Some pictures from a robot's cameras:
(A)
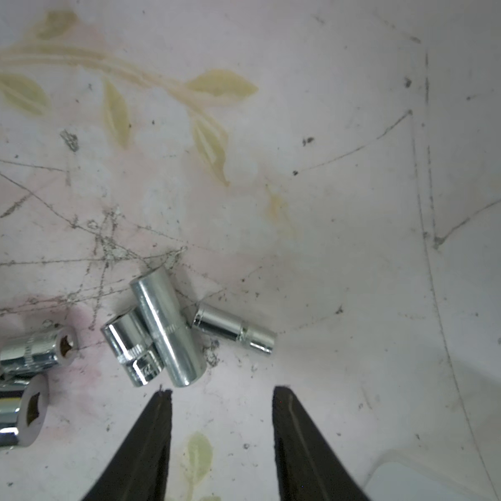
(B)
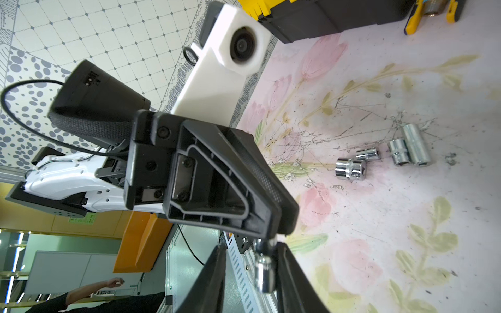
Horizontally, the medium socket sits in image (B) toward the right.
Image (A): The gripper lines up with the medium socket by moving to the left.
